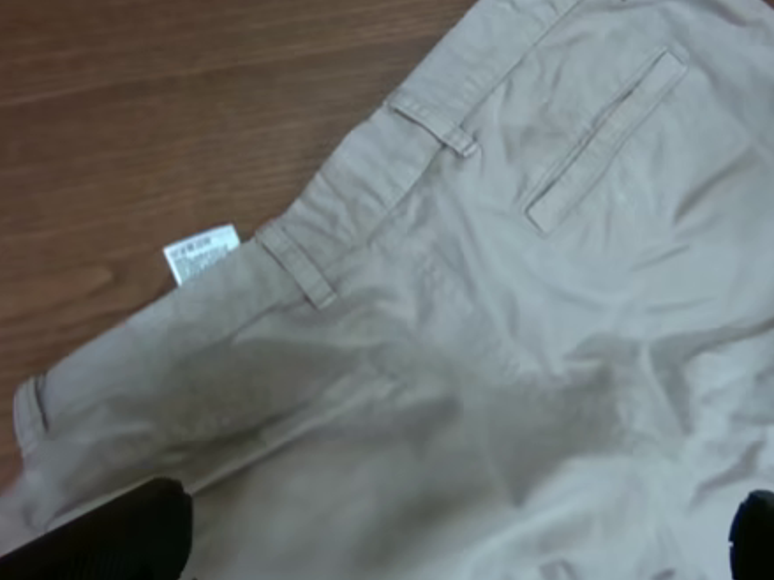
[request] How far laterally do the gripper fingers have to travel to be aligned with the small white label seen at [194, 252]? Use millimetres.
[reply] left by 141
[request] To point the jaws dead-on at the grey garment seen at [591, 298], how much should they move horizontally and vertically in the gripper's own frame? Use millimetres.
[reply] right by 73; down by 70
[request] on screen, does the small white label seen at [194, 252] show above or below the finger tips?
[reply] above
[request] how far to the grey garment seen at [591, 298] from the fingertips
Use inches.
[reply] 10.0
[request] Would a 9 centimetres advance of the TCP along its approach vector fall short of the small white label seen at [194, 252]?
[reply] yes
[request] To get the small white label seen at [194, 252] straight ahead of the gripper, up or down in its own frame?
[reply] down
